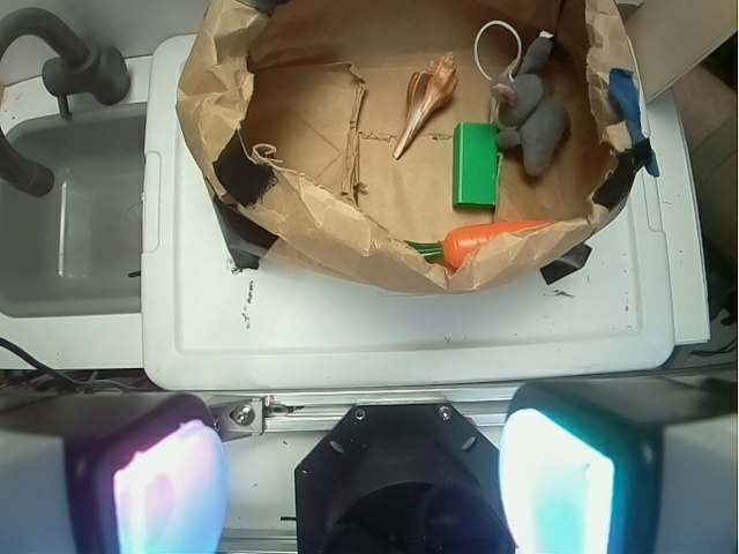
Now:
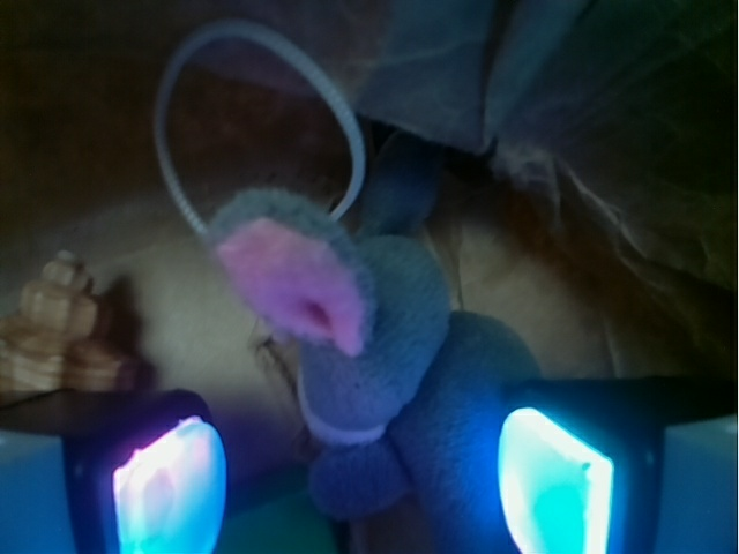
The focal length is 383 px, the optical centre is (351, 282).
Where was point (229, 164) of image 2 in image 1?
[489, 47]
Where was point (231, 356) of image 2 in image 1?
[475, 99]
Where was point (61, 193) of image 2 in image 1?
[439, 42]
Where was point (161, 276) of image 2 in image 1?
[461, 72]
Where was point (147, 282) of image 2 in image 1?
[457, 73]
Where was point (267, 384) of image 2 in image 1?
[484, 110]
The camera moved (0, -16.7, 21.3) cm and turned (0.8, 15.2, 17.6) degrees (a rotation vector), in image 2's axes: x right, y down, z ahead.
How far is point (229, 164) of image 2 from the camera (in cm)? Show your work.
Match in image 1: (489, 47)
Lens distortion: too large to triangulate
Depth ≈ 9.6 cm
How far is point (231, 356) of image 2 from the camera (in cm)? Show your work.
Match in image 1: (475, 99)
Lens distortion: small
With the camera's turn undone = (475, 99) rotated by (-0.8, -15.2, -17.6) degrees = (313, 98)
Disparity in y = 98 − 356 = -258 px
Pixels from centre = 98 − 282 = -184 px
Depth = (focal length × move down − pixels from centre × move ahead) / disparity = (383 × (-16.7) − (-184) × 21.3) / (-258) = (-6396.1 − (-3919.2)) / (-258) = -2476.9 / (-258) = 9.6 cm
